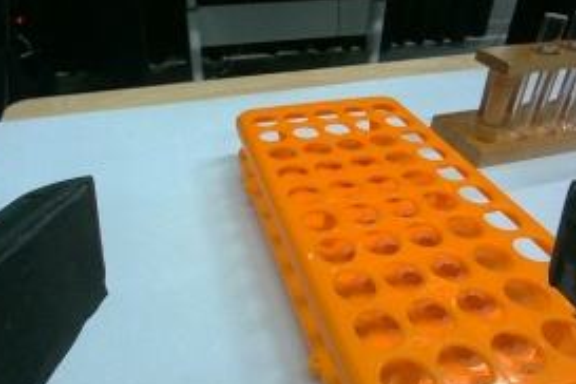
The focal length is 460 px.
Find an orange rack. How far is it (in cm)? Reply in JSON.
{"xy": [452, 347], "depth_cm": 16.9}
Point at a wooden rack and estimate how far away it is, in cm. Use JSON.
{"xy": [473, 129], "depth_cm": 38.4}
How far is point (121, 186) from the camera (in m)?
0.332
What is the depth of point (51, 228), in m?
0.072
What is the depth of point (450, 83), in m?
0.510
